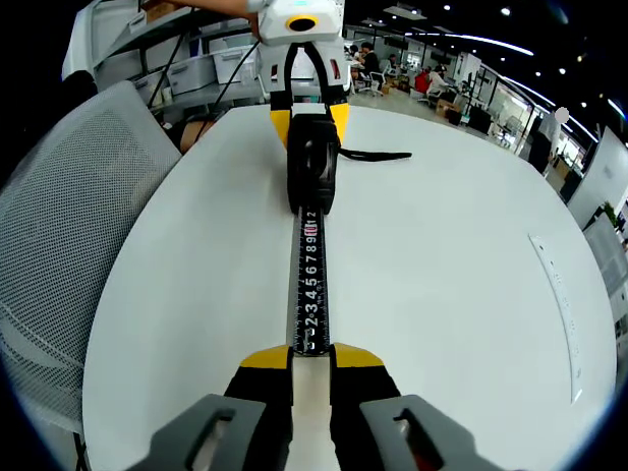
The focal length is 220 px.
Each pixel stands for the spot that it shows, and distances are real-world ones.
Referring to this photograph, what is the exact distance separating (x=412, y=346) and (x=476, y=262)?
0.127 metres

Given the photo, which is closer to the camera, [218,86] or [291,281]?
[291,281]

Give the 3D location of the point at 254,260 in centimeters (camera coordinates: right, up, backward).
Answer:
(-5.0, -2.1, -17.6)

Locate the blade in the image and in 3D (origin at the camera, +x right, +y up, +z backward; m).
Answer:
(310, 283), at (-0.002, -0.034, -0.150)

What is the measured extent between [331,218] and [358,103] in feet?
11.601

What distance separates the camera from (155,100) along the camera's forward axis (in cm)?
83.7

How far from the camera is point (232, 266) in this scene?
0.171 metres

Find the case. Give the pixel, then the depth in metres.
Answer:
[312, 165], 0.176 metres

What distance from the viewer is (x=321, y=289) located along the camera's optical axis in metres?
0.147

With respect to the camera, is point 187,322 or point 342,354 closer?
point 342,354

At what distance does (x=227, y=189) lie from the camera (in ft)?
0.777

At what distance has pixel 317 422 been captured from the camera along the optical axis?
0.097m

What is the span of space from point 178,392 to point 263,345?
3.03 inches

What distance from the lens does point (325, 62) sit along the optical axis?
0.565ft

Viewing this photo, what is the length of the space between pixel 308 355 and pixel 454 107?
4983 millimetres

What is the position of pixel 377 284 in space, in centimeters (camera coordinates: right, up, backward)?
(5.1, -3.9, -16.6)

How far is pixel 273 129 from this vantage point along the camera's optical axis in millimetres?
356

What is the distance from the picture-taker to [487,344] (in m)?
0.126

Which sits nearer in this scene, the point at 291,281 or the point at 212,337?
the point at 212,337
